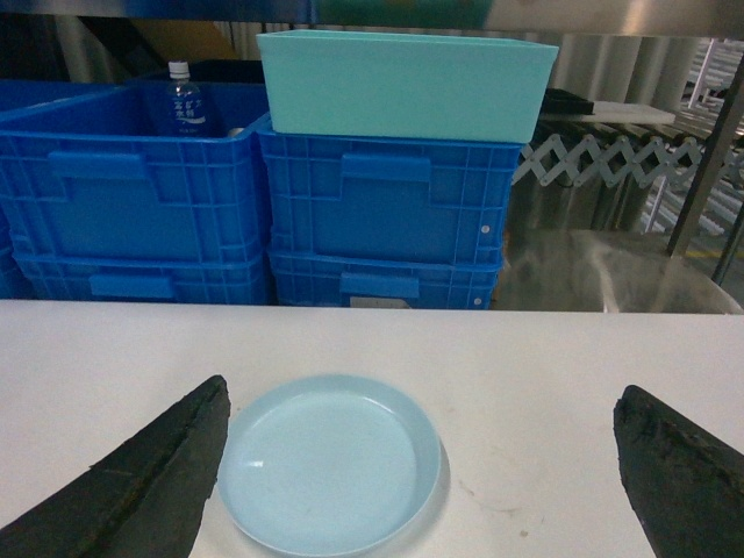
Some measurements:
Relative to the jaws, the side-to-side position of the blue tray at x=329, y=466 is 5.4 cm left.
Only counting the approach direction, the blue tray at x=329, y=466 is forward of the fingertip plane by 18.5 cm.
